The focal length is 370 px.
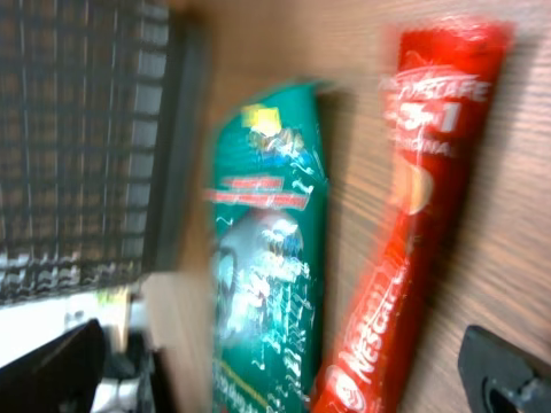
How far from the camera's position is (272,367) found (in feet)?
0.655

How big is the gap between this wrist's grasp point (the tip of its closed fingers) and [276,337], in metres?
0.108

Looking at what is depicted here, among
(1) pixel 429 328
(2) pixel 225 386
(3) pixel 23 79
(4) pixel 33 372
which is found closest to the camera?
(4) pixel 33 372

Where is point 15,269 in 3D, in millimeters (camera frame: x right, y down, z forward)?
(-270, 65, 389)

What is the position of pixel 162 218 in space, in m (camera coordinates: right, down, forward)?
(-0.133, 0.014, 0.442)

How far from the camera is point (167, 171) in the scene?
0.414 m

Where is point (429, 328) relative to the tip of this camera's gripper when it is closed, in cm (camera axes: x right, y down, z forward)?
(5.2, 0.8, 3.2)

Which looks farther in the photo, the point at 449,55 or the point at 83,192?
the point at 83,192

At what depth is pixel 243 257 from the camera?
230 millimetres

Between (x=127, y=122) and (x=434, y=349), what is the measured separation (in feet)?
1.108

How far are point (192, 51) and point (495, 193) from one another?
33.1 centimetres

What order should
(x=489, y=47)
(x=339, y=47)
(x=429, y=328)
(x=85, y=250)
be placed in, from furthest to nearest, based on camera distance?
(x=85, y=250) > (x=339, y=47) > (x=429, y=328) > (x=489, y=47)

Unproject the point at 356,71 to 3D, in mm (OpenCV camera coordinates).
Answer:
(37, -61, 168)

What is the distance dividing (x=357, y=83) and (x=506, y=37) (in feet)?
0.227

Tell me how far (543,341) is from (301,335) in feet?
0.351

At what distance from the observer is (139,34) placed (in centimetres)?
33.4

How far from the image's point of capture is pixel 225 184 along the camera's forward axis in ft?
0.861

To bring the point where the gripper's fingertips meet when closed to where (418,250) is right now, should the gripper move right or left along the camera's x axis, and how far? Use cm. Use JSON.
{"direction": "right", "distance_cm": 4.4}

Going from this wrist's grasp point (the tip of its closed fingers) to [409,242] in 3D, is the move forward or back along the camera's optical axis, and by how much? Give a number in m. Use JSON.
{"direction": "forward", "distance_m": 0.023}

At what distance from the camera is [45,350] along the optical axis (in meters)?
0.076

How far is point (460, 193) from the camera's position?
0.117 meters

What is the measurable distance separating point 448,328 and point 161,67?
33.4 cm

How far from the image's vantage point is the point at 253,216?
0.224 metres

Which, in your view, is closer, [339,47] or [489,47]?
[489,47]

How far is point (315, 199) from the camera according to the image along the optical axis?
0.176 meters

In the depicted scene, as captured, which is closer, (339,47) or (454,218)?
(454,218)
